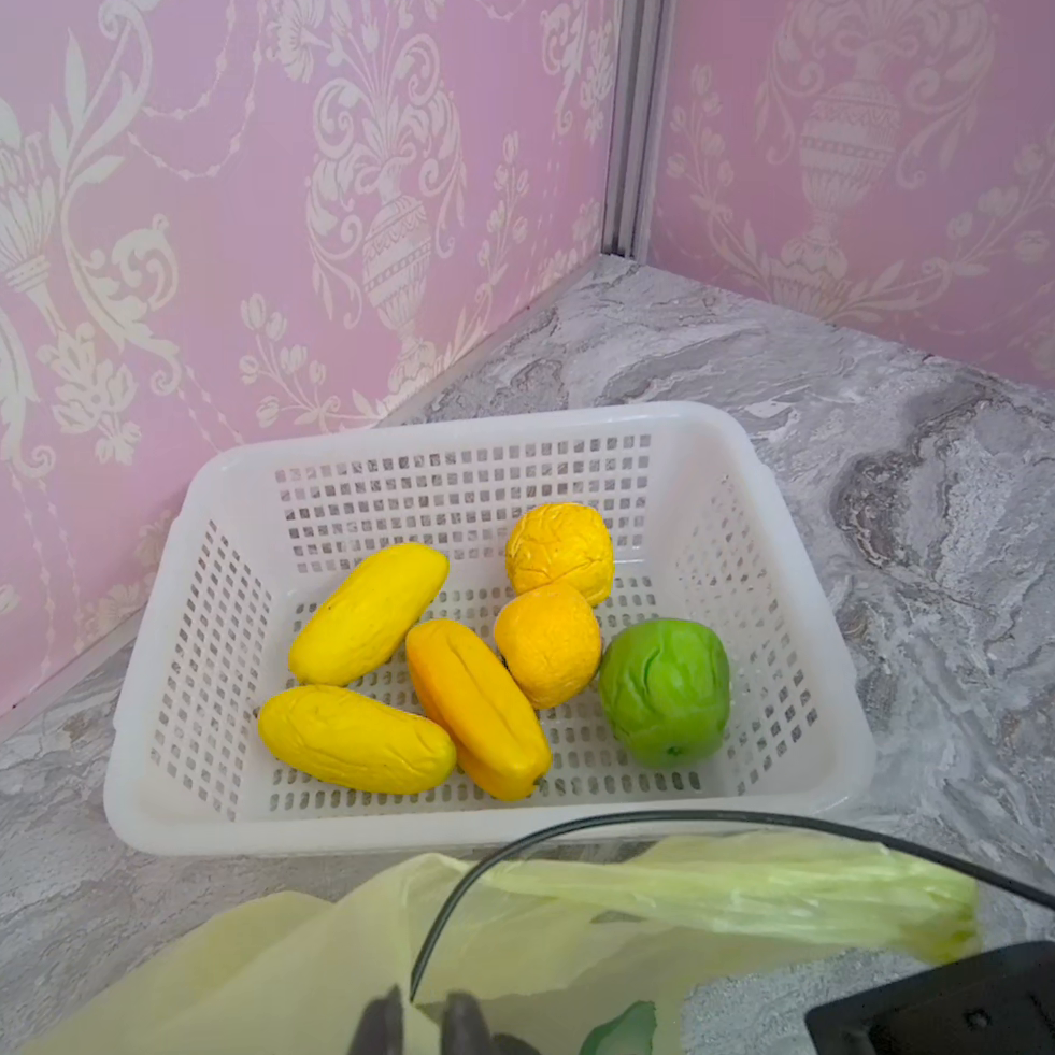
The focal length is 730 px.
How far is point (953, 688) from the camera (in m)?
0.438
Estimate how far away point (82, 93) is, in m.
0.390
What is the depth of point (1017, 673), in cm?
43.8
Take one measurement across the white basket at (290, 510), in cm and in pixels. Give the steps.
Actual span ~ 35.7 cm
Edges: (129, 667), (825, 597)
Span in the image = sqrt((825 - 129)**2 + (667 - 597)**2) = 700 px
